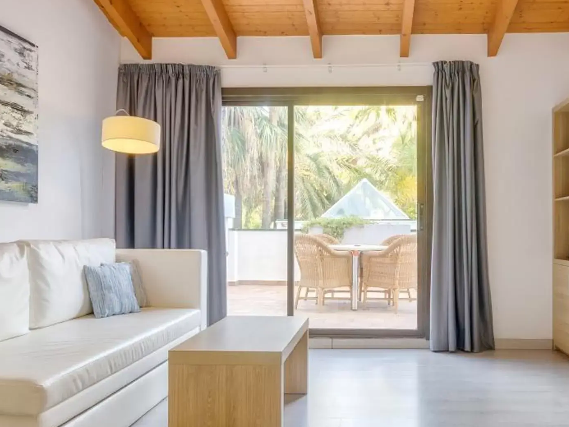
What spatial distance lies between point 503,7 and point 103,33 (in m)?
3.03

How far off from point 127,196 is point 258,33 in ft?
5.52

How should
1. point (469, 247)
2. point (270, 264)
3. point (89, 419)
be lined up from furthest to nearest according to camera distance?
point (270, 264) > point (469, 247) > point (89, 419)

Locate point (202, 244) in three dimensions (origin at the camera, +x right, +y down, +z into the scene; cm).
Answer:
(-62, 25, 480)

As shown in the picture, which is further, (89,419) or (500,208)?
(500,208)

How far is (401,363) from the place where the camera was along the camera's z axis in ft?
13.5

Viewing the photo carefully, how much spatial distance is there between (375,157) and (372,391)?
2562mm

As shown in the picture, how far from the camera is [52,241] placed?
11.5ft

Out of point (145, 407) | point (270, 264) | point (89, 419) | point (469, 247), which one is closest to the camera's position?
point (89, 419)

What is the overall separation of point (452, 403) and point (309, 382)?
2.97 ft

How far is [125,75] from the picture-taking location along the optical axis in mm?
5052

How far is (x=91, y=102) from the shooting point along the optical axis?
468 cm

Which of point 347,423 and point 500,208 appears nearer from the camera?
point 347,423

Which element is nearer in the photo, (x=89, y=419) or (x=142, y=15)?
(x=89, y=419)

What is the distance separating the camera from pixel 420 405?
10.1 feet

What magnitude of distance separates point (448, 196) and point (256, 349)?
2563 millimetres

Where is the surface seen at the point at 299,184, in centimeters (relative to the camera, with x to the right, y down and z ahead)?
(14, -25, 514)

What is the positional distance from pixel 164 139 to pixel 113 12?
985 mm

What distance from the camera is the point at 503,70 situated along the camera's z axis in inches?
184

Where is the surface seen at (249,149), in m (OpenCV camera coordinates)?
(-0.28, -0.55, 5.22)

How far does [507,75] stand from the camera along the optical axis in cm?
467

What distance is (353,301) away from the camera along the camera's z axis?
557cm

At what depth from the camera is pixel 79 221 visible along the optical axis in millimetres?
4567
